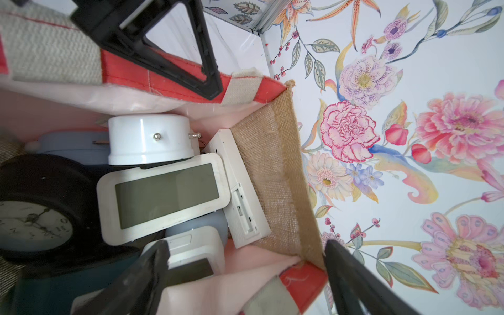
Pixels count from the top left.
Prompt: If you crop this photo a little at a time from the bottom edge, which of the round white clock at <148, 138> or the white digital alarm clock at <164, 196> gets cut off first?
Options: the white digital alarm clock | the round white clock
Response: the white digital alarm clock

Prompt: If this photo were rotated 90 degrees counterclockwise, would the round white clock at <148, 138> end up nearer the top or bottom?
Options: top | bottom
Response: bottom

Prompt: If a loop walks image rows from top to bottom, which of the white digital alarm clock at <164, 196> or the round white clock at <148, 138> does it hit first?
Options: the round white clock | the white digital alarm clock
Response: the round white clock

